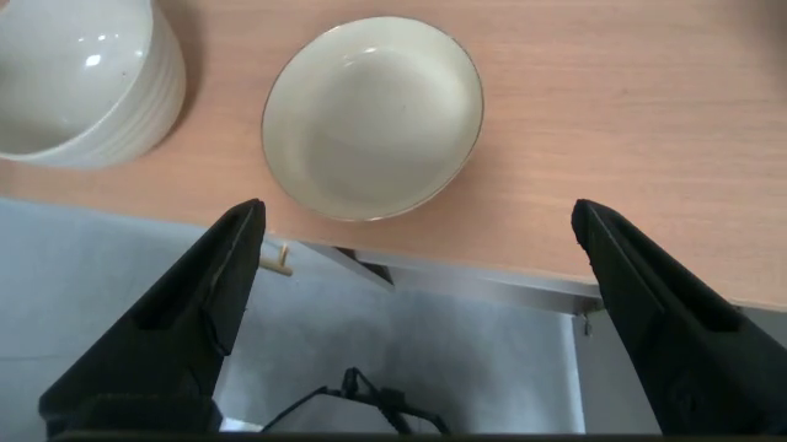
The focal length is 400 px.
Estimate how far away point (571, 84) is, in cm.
22.6
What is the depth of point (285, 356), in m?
1.013
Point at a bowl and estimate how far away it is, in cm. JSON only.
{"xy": [373, 116], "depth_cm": 24.9}
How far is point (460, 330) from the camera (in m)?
0.932
